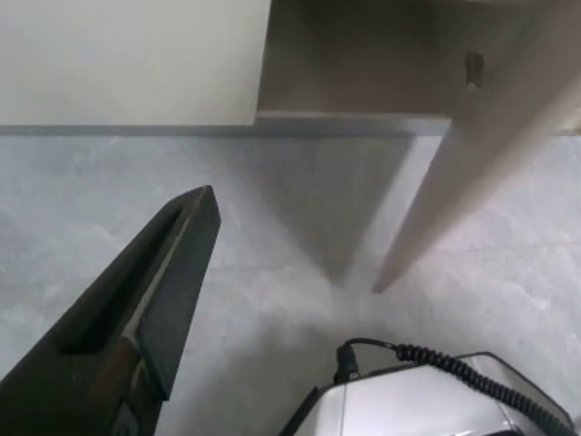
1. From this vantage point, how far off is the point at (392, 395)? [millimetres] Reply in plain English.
Roughly 592 millimeters from the viewpoint.
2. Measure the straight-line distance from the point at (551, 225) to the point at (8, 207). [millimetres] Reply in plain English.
1032 millimeters
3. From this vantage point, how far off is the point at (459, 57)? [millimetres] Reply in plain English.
The point at (459, 57) sits about 875 millimeters away.
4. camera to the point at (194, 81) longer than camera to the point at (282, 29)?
nope
